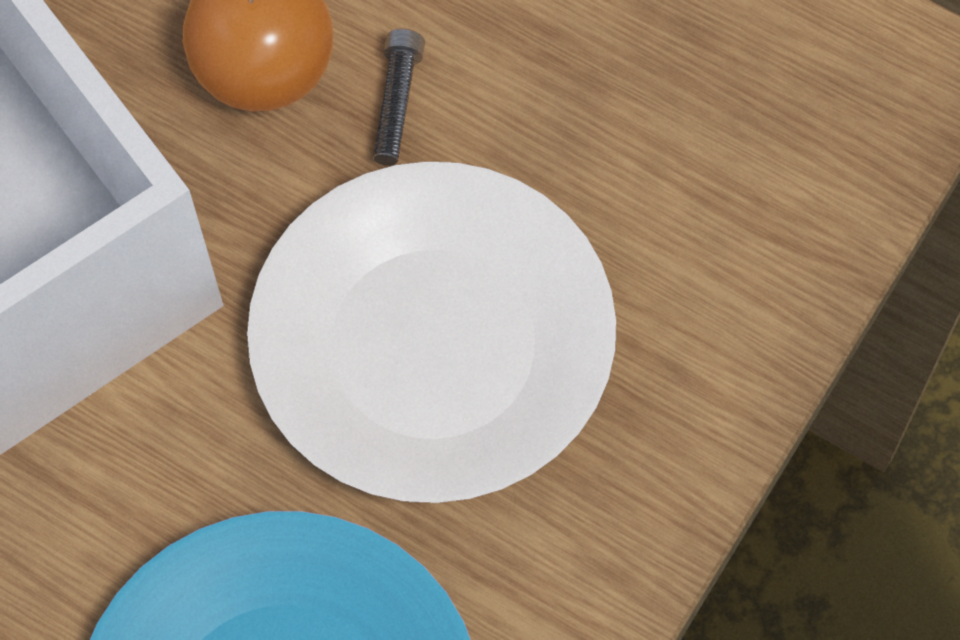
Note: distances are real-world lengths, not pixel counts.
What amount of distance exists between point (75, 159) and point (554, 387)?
25.0 centimetres

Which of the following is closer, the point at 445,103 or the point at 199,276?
the point at 199,276

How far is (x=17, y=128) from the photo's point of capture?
1068 mm

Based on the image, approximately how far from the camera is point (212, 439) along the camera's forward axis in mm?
1010

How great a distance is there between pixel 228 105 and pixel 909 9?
32.7 cm

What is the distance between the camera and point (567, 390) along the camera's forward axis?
1001mm

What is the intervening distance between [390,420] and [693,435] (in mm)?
134

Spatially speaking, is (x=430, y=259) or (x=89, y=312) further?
(x=430, y=259)

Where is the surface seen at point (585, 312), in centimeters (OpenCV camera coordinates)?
(4.7, -0.3, 101.3)

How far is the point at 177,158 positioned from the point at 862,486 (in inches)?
40.55

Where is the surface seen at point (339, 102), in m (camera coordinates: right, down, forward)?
(-0.066, -0.102, 1.074)

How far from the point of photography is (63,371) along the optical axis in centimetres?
98.3

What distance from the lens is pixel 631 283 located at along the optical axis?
103.7 centimetres

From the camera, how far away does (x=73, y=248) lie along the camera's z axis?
3.001ft

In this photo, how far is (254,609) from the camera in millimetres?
976

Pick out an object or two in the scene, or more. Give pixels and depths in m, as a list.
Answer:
- bolt [397,91]: 1.059 m

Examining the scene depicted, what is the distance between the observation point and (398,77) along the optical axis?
106.3 centimetres
